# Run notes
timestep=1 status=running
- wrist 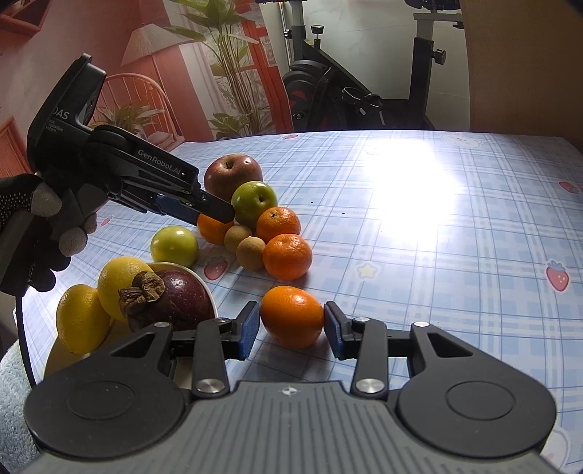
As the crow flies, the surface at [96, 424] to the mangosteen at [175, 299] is 0.12 m.
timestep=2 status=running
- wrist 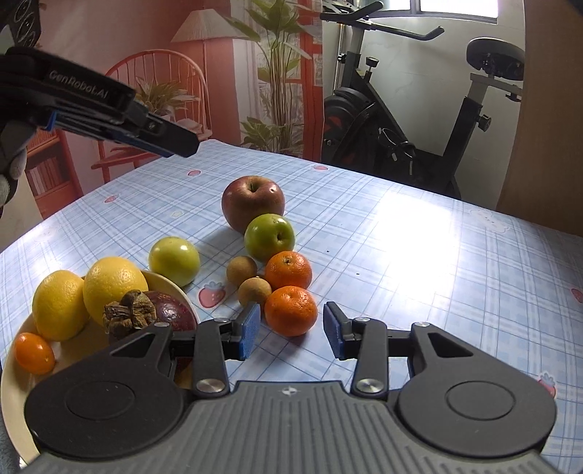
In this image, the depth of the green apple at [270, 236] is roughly 0.23 m.
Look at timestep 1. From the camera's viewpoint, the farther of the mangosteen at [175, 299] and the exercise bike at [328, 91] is the exercise bike.
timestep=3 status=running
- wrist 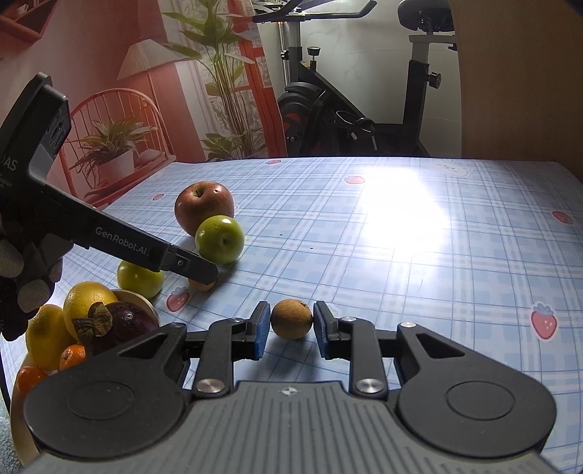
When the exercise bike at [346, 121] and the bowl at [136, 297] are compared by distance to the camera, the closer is the bowl.
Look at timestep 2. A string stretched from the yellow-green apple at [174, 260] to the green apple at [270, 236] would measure 0.08 m.
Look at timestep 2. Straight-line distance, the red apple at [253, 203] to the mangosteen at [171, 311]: 0.14 m.
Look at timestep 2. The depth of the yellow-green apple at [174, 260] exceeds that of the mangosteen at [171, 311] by 0.07 m.
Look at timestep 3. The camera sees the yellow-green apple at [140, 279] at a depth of 0.22 m.
